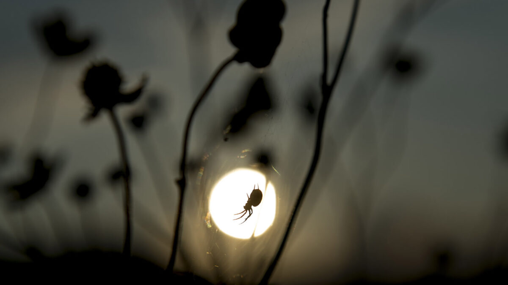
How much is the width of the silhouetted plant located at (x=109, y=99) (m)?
0.024m

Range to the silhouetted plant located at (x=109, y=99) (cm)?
29.1cm

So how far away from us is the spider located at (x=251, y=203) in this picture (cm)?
24.1cm

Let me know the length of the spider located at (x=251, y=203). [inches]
0.6in

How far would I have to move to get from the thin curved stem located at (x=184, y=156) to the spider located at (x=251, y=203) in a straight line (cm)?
3.2cm

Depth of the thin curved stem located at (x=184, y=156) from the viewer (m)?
0.226m

